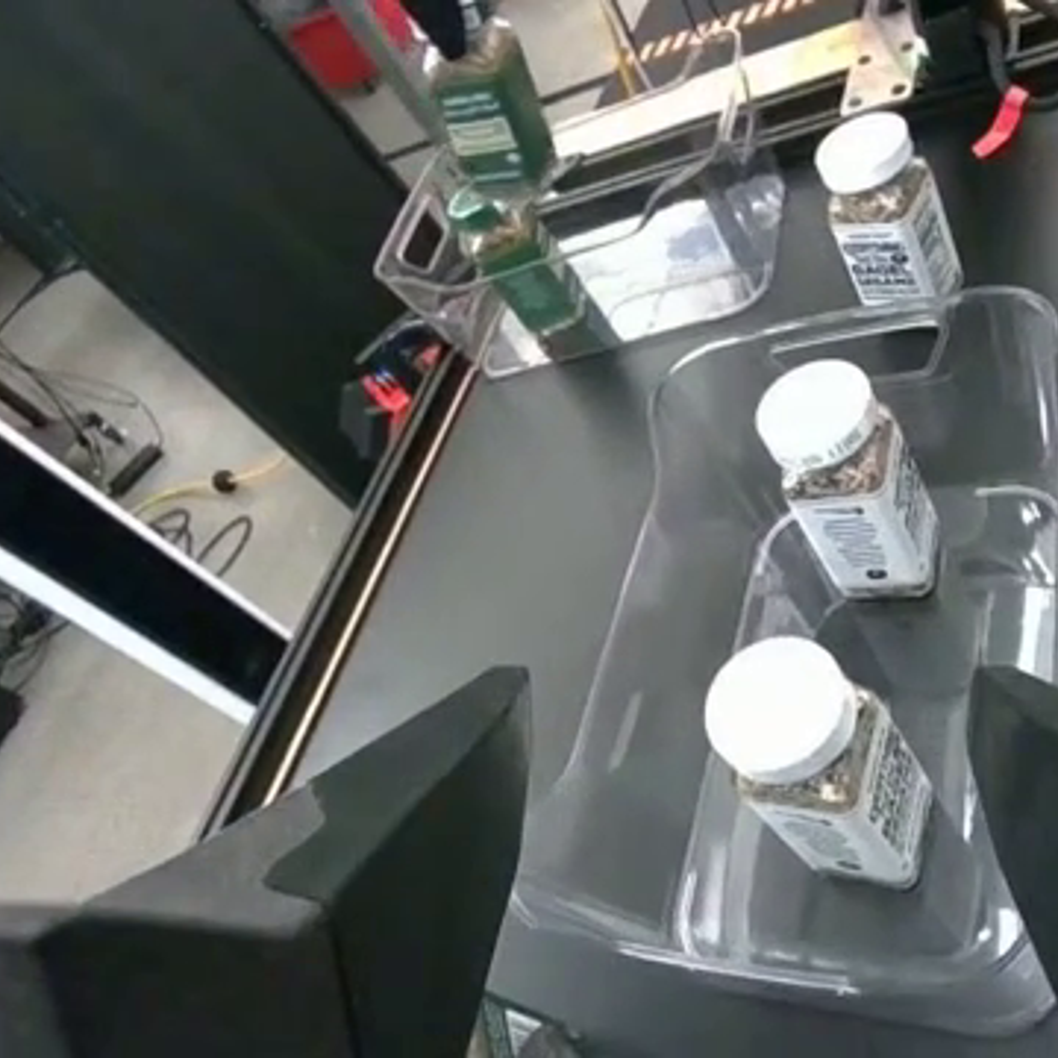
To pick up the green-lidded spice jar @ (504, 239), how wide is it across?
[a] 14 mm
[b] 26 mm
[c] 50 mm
c
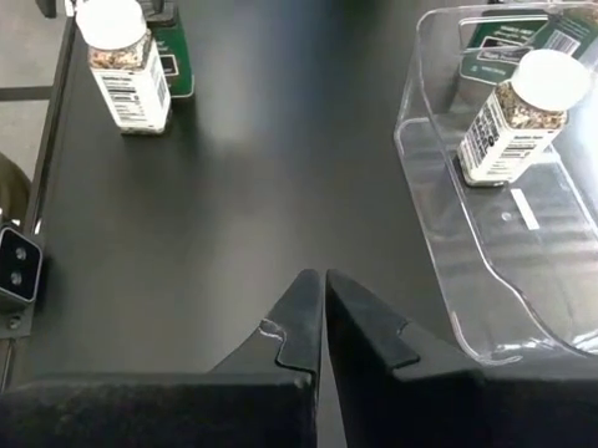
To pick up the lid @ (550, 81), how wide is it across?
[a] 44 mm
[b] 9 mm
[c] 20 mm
a
